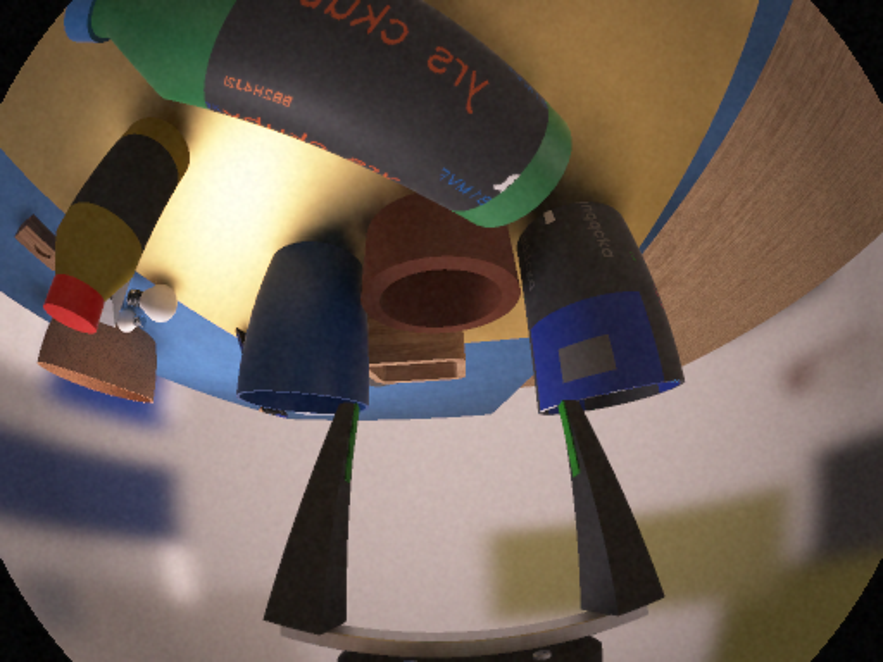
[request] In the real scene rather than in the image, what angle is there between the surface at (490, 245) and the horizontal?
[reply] About 90 degrees.
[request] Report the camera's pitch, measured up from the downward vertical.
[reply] About 68 degrees.
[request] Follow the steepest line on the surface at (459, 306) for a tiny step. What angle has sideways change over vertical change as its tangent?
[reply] About 0 degrees.
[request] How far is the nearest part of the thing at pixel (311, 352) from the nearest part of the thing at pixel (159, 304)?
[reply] About 111 mm.
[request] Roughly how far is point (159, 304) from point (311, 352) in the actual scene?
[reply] About 190 mm.
